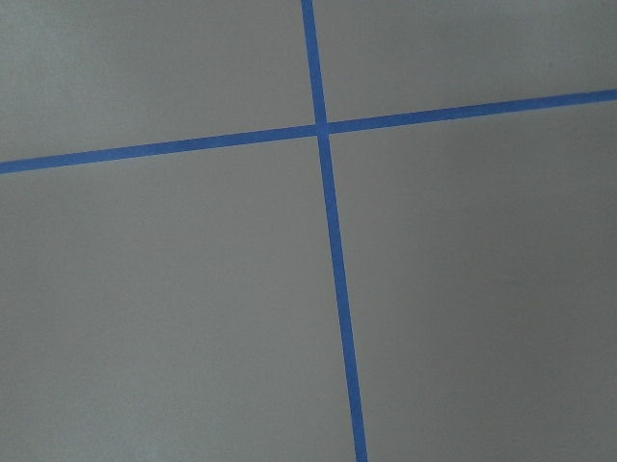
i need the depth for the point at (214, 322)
around 39.5 centimeters
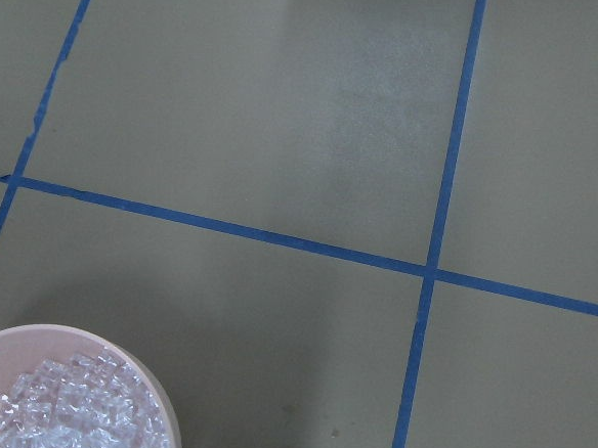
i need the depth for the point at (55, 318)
around 42.8 centimeters
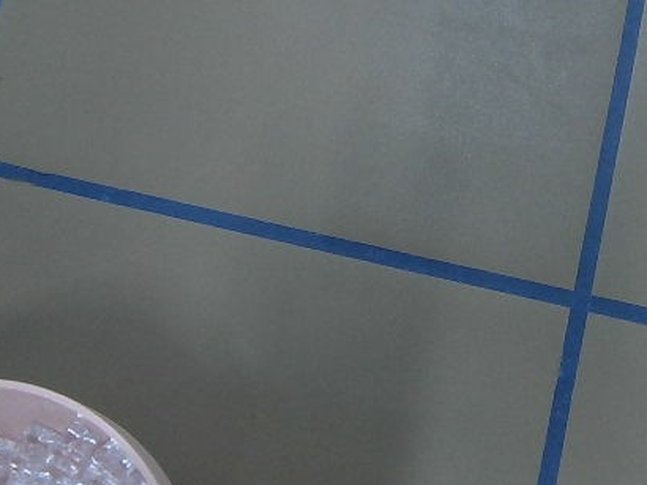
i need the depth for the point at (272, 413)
around 41.9 centimeters
